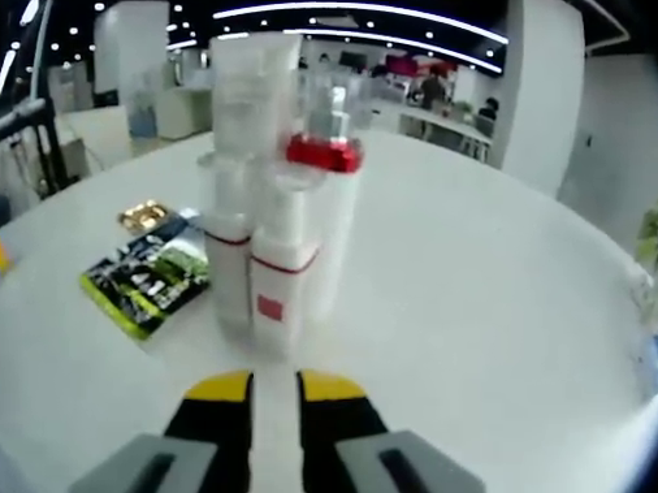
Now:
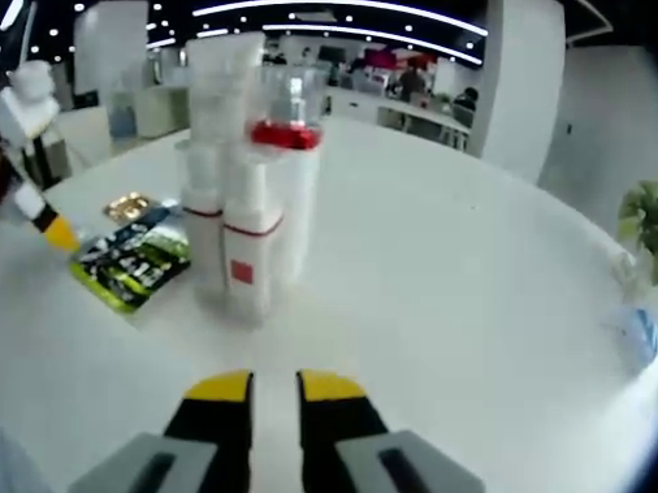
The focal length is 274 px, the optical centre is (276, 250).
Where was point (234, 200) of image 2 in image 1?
[265, 229]
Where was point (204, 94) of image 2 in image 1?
[231, 100]
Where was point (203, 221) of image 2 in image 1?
[228, 249]
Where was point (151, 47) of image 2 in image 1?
[172, 48]
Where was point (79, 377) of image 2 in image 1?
[88, 404]
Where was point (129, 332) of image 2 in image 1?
[141, 358]
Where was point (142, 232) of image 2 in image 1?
[158, 244]
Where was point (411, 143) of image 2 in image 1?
[436, 156]
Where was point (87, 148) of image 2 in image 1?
[105, 148]
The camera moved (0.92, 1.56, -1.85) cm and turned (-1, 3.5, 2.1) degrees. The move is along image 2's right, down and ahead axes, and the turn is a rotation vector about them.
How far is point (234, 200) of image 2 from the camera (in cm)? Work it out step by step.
Same point in image 1: (265, 229)
Lens distortion: small
With the camera's turn undone = (265, 229) rotated by (1, -3.5, -2.1) degrees = (247, 225)
Shift in y = 225 - 200 = 25 px
Pixels from centre = 225 - 250 = -25 px
Depth = (focal length × move down - pixels from centre × move ahead) / shift = (274 × 1.56 - (-25) × (-1.85)) / 25 = (427.44 - 46.25) / 25 = 381.19 / 25 = 15.2 cm
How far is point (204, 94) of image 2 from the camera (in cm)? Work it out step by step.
Same point in image 1: (231, 100)
Lens distortion: too large to triangulate
Depth ≈ 14.8 cm
